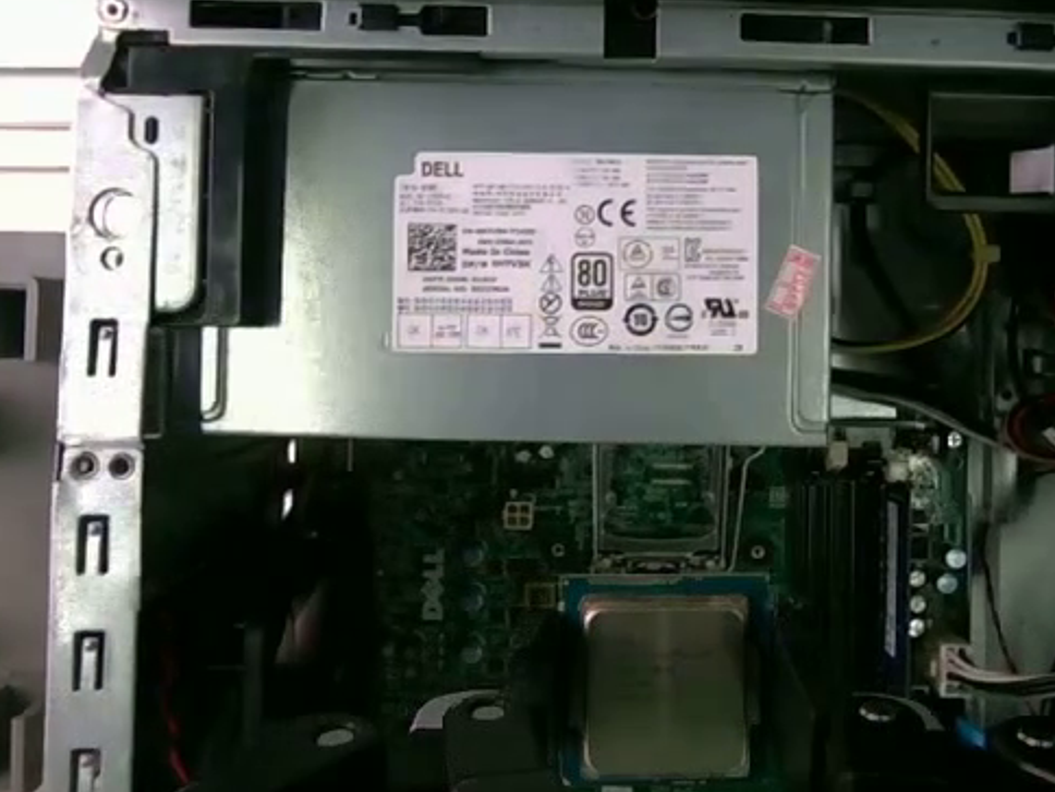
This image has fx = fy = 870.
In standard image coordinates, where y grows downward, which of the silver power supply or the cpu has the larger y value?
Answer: the cpu
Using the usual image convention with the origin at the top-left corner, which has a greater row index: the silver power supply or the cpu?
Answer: the cpu
